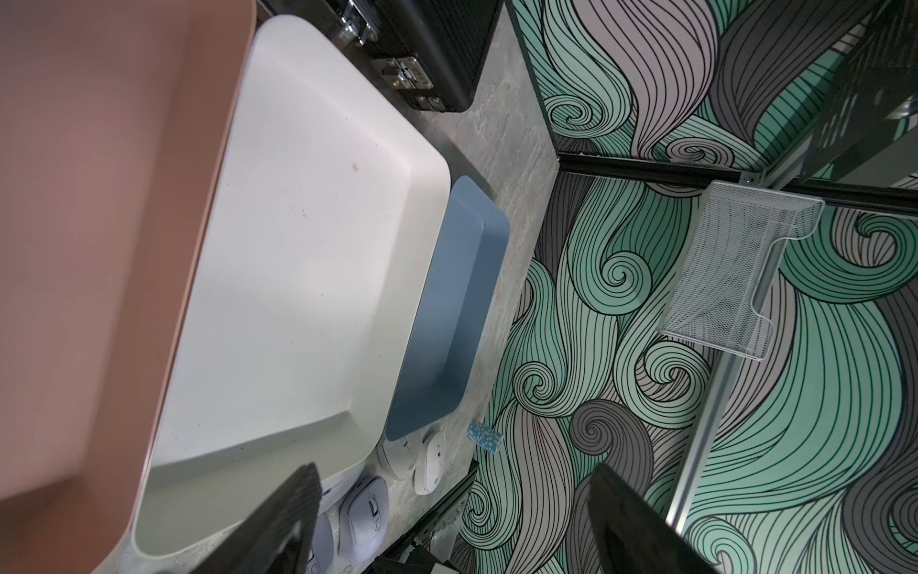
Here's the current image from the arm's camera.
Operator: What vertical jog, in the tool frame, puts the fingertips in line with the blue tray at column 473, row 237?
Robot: 2.1 in down
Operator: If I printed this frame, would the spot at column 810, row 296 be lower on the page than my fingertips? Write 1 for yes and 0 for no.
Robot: 0
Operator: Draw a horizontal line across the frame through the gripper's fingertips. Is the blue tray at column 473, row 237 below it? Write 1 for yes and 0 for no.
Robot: 0
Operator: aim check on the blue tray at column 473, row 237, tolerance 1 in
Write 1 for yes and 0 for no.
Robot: 0
